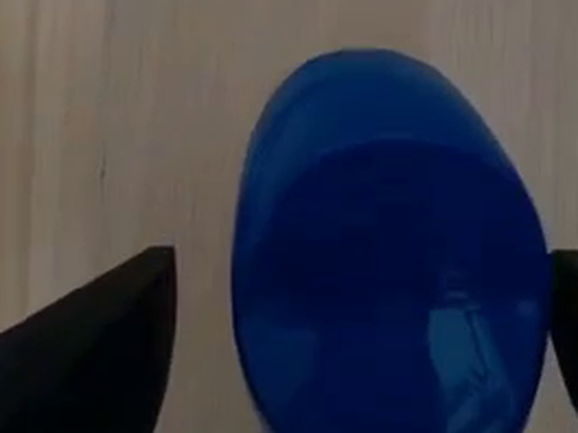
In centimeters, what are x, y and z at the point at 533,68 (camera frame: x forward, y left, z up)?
(17.0, -6.0, 3.6)

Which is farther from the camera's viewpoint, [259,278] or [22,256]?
[22,256]

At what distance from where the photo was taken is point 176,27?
0.563 feet

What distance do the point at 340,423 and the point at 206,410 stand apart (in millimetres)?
94

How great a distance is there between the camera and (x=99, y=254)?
1.060 feet

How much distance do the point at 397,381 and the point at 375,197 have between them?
0.070 ft

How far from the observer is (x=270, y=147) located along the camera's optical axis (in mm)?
96

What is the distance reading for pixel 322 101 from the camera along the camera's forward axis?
0.096 meters

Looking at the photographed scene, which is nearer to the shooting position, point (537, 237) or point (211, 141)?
point (537, 237)

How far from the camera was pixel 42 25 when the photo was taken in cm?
32.3

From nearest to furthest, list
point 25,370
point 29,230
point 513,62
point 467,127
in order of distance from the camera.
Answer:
point 25,370, point 467,127, point 513,62, point 29,230

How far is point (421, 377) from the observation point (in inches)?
3.25

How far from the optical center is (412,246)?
0.082 m

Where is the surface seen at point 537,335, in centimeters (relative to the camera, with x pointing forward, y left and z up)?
(8.5, -3.0, -1.4)

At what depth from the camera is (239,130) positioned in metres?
0.171

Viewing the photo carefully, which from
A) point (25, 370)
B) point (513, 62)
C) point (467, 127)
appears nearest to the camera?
point (25, 370)

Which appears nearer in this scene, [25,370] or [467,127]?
[25,370]

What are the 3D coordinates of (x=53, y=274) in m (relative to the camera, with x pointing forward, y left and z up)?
(0.324, 0.106, -0.026)

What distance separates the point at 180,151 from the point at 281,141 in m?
0.082

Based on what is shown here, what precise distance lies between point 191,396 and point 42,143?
19.2cm

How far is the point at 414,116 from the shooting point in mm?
87

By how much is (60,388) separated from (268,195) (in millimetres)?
33
